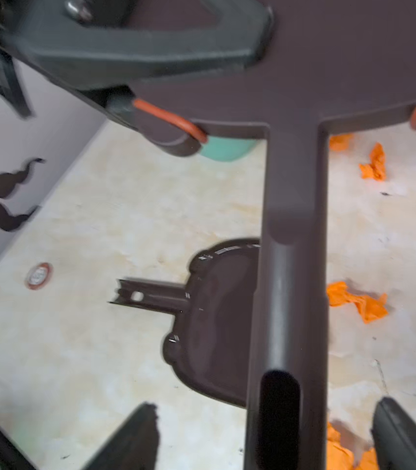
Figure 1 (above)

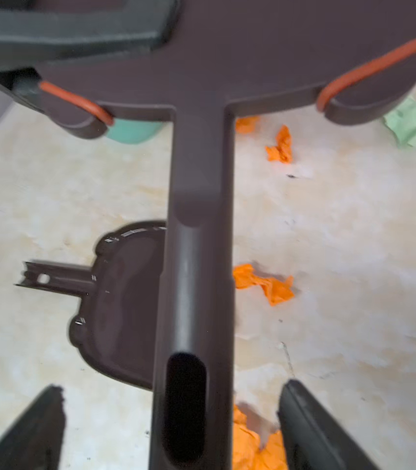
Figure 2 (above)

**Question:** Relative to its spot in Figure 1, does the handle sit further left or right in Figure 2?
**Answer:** left

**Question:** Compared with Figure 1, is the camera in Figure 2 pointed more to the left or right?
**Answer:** right

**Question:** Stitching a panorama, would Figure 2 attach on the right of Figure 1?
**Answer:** yes

